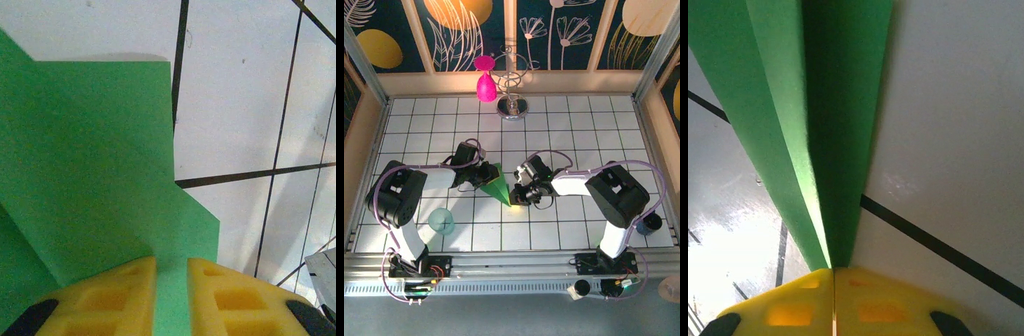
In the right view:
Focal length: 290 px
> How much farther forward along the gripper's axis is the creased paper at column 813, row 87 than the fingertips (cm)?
1.0 centimetres.
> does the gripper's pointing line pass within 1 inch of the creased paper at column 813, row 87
No.
